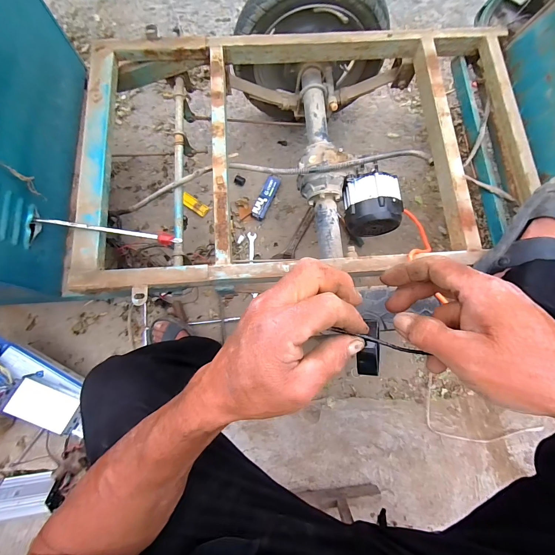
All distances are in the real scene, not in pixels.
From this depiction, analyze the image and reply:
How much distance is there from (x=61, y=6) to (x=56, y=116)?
885 millimetres

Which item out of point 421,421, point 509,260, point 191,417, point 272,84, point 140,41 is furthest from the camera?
point 272,84

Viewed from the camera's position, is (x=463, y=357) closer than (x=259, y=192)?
Yes

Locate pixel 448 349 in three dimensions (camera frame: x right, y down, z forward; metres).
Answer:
(0.113, 0.047, 0.196)

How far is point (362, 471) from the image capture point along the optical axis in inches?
29.27

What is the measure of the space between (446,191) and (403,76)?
38.4 cm

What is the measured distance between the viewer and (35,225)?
564 mm

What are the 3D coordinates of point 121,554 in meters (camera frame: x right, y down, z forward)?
(-0.141, 0.251, 0.268)

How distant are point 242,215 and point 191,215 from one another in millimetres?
165

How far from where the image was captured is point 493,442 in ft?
2.576

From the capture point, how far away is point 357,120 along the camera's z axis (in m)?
1.056

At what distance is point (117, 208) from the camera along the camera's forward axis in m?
0.972

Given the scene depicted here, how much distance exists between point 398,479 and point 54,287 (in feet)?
3.044

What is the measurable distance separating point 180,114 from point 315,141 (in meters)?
0.354

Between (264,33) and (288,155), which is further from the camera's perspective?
(288,155)

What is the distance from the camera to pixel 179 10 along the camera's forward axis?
1.148m

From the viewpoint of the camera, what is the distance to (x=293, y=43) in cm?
70.8

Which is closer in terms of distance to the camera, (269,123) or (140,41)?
(140,41)

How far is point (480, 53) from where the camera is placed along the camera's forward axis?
2.408 ft

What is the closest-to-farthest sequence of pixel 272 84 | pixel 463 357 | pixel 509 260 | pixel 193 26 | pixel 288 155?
1. pixel 463 357
2. pixel 509 260
3. pixel 272 84
4. pixel 288 155
5. pixel 193 26

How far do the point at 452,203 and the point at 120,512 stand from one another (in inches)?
28.37

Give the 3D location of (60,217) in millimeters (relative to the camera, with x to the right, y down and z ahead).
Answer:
(-490, -136, 668)

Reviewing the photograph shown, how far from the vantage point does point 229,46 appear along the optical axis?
2.313 feet
